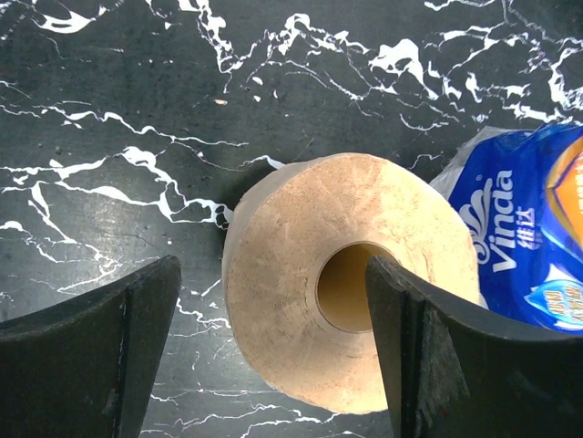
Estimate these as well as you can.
Direction to move the gripper sideways, toward the blue plastic wrapper at (513, 182): right.
For the blue plastic wrapper at (513, 182) to get to the gripped tan roll at (306, 228), it must be dragged across the image to the left.
